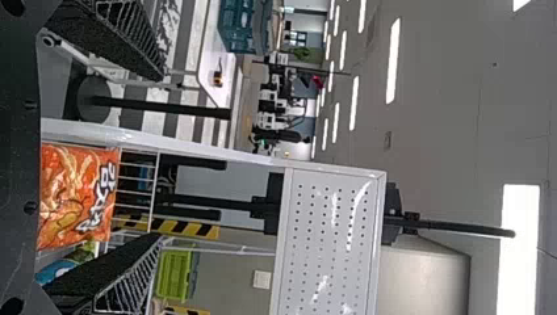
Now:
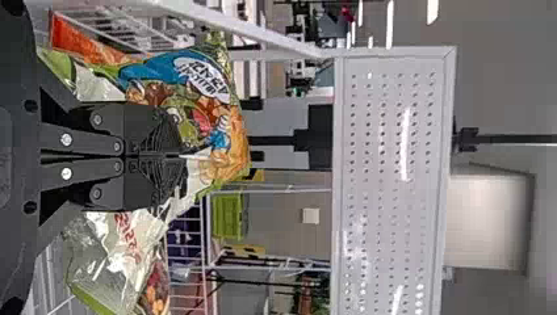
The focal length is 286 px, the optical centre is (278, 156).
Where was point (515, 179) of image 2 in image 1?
[455, 258]
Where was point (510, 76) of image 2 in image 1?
[450, 162]
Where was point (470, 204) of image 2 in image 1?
[415, 279]
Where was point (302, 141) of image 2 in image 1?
[259, 208]
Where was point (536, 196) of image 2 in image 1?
[472, 276]
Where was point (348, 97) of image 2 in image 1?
[294, 204]
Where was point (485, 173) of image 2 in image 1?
[429, 250]
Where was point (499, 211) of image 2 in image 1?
[441, 289]
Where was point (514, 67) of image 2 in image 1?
[453, 155]
